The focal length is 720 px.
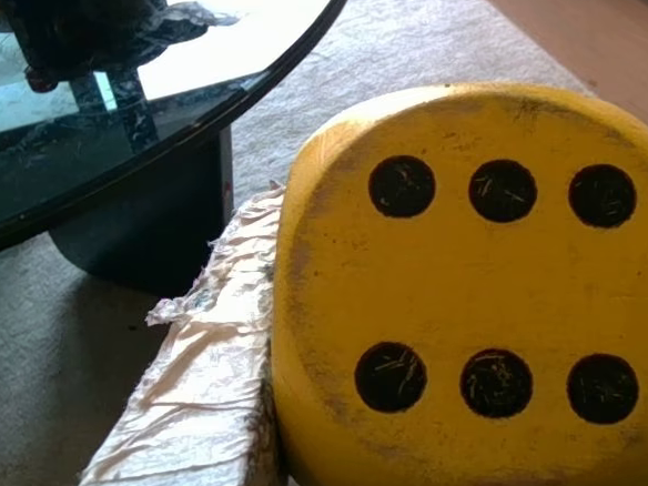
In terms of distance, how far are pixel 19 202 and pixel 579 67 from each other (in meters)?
1.075

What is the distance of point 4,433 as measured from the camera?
842 mm

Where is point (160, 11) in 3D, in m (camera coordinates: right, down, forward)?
(-0.131, -0.186, 0.595)

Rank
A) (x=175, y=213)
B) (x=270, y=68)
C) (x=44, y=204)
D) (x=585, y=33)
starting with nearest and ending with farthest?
(x=44, y=204) < (x=270, y=68) < (x=175, y=213) < (x=585, y=33)

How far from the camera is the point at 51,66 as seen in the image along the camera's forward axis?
54.9 cm

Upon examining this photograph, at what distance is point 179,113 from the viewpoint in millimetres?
504

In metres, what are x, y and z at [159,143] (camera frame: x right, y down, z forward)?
(-0.107, -0.065, 0.483)

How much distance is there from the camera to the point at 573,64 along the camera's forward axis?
1.264 m

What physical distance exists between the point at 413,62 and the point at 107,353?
735mm

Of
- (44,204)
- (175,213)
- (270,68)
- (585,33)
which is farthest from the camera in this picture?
(585,33)

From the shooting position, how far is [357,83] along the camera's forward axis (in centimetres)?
125.3

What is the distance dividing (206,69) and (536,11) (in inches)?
41.26

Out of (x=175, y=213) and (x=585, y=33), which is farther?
(x=585, y=33)

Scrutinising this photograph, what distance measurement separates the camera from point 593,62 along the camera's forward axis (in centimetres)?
126.5

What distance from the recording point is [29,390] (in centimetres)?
87.8

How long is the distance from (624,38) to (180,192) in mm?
956

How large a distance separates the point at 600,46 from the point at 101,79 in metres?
1.051

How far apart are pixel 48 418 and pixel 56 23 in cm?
46.7

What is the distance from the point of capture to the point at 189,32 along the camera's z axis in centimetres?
57.2

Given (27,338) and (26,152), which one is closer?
(26,152)

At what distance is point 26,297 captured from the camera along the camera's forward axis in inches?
38.27

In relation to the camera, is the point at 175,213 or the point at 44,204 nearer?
the point at 44,204

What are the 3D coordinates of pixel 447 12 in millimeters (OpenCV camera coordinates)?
(244, -454, 1394)
